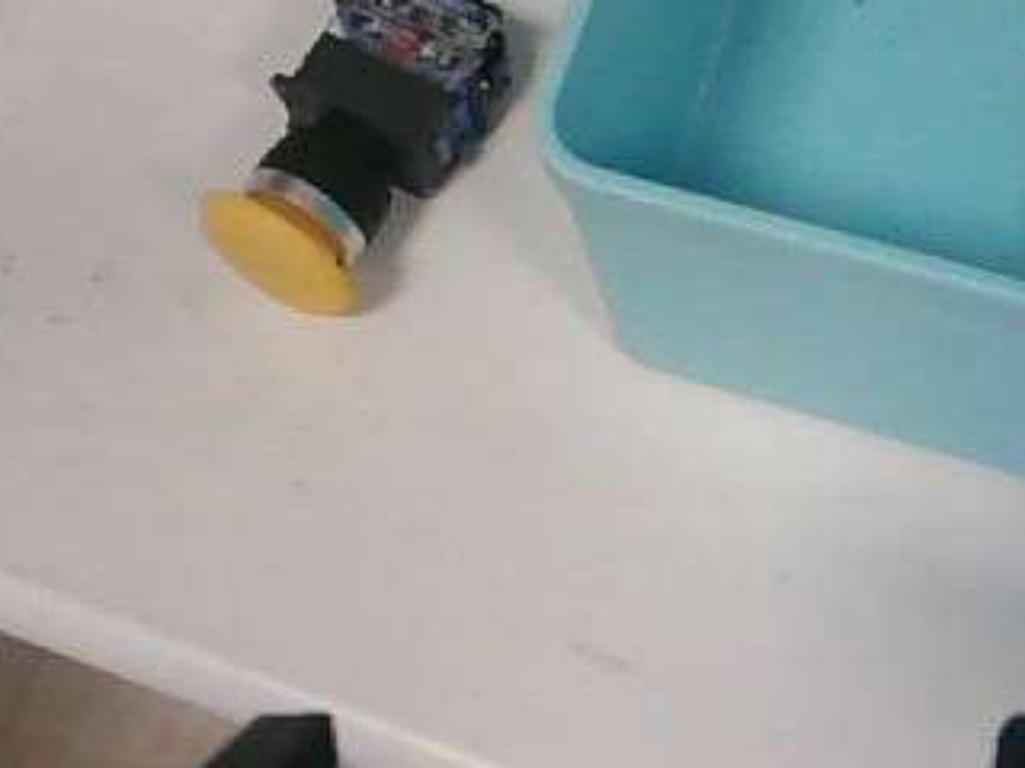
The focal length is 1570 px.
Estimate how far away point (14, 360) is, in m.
0.360
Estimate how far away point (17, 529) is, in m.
0.349
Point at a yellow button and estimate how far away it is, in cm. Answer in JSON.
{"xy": [267, 238], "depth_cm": 34.0}
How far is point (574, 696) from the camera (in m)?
0.337
